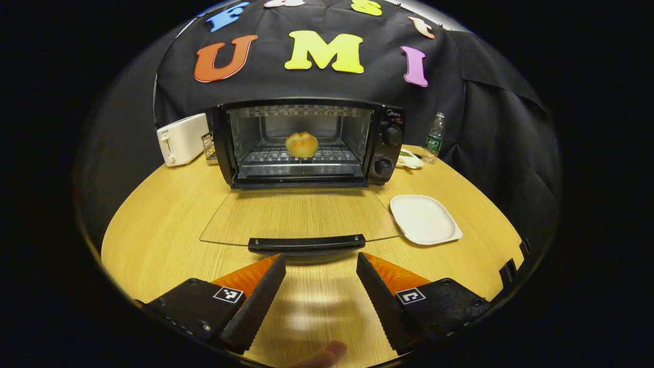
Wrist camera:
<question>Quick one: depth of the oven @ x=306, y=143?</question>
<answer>11.8 inches</answer>
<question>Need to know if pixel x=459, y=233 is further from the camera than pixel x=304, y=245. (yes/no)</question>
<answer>yes</answer>
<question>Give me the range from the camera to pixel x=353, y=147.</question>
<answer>13.2 inches</answer>
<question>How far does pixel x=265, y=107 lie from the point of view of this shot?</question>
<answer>8.9 inches</answer>
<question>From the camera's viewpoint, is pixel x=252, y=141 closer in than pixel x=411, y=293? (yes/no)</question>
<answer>no</answer>
